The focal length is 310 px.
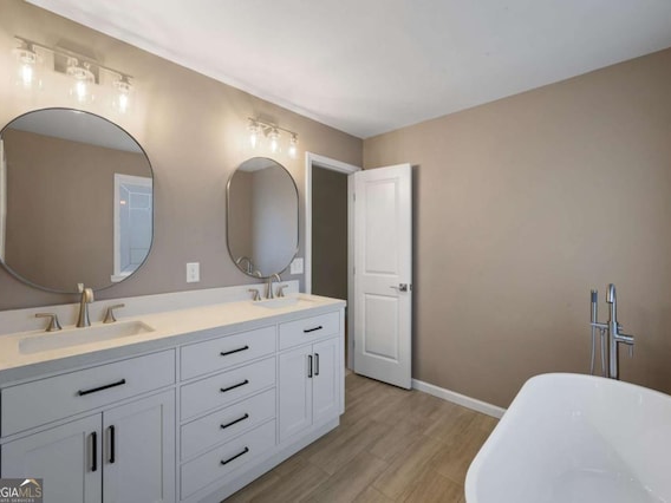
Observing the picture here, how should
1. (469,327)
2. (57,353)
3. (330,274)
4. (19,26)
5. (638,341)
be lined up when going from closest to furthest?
(57,353)
(19,26)
(638,341)
(469,327)
(330,274)

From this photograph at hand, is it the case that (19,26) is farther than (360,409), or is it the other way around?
(360,409)

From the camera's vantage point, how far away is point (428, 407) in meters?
2.54

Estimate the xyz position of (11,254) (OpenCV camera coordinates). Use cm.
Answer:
(-146, 1, 148)

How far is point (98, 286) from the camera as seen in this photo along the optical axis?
1.68m

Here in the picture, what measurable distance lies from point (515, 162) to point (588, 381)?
1510mm

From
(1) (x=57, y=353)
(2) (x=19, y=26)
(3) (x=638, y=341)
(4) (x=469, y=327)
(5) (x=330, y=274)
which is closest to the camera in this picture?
(1) (x=57, y=353)

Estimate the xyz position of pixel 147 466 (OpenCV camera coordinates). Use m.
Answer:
(-0.80, 0.92, 1.38)

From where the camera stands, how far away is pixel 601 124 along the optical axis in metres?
1.93

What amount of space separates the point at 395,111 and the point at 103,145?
2.06 m

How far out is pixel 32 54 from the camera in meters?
1.51

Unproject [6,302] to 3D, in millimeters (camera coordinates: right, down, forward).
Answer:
(-1469, 230, 1467)

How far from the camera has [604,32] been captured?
1623 millimetres

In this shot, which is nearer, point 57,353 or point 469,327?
point 57,353

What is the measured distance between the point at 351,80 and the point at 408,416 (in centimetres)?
252

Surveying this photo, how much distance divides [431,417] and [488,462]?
1.41 metres

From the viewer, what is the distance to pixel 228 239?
2.20 metres

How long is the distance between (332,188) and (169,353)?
368 cm

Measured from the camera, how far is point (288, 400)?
75.4 inches

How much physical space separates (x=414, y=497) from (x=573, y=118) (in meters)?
2.51

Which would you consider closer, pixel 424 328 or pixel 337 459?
pixel 337 459

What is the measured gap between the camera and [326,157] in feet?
9.46

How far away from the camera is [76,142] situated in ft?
5.40
